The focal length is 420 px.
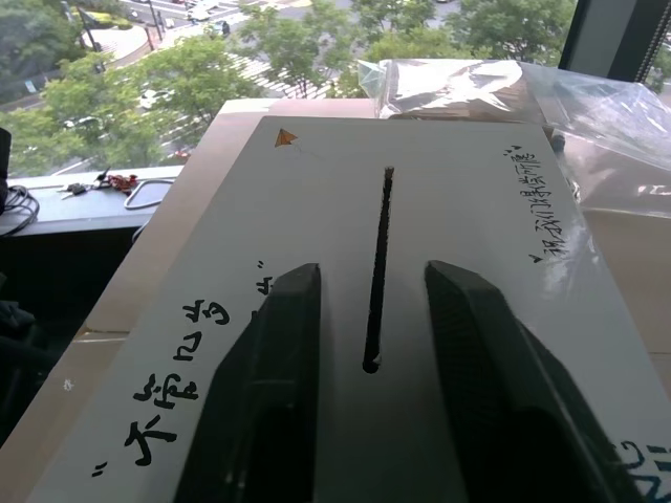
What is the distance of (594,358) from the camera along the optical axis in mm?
99

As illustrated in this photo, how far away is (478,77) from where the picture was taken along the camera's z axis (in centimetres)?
41.6

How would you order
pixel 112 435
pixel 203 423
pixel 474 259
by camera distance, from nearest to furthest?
pixel 203 423
pixel 112 435
pixel 474 259

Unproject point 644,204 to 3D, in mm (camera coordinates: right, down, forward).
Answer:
(271, -40, 354)

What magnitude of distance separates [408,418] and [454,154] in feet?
0.360

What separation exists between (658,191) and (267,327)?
40.6 cm

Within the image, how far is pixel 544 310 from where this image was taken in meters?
0.110

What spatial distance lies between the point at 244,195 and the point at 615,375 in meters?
0.125

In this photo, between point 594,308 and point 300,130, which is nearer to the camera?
point 594,308

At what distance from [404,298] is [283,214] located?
2.16 inches

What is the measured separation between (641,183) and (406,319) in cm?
35.7

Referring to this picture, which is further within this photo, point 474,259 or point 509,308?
point 474,259

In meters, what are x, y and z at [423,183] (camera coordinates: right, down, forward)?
(0.032, -0.024, 0.148)

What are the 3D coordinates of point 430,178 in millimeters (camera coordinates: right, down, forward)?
(35, -27, 151)

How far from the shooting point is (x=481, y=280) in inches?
3.59

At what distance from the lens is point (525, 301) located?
0.112m

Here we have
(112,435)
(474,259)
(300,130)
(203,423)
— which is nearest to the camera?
(203,423)

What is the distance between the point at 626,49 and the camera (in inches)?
24.43

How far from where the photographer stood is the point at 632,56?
620 millimetres

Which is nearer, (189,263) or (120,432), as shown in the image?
(120,432)

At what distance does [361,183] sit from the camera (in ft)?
0.495

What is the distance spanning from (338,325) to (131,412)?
0.169 feet

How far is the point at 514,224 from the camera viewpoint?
0.133m
